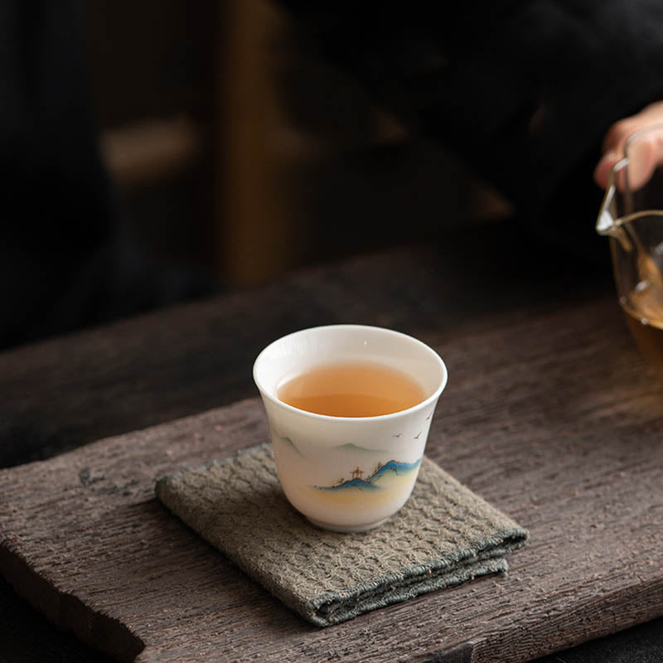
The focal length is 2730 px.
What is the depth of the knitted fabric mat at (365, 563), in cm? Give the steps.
Opposite edges: (157, 498), (527, 531)
Real span ≈ 13.5 cm
Span in the image = √((527 − 157)² + (531 − 498)²) = 371 px
Depth = focal length × real span / span in the image = 2730 × 13.5 / 371 = 99.3 cm
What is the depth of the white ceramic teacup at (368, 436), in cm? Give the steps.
Opposite edges: (348, 324), (346, 529)
Real span ≈ 7.4 cm
Span in the image = √((348 − 346)² + (529 − 324)²) = 205 px
Depth = focal length × real span / span in the image = 2730 × 7.4 / 205 = 98.5 cm
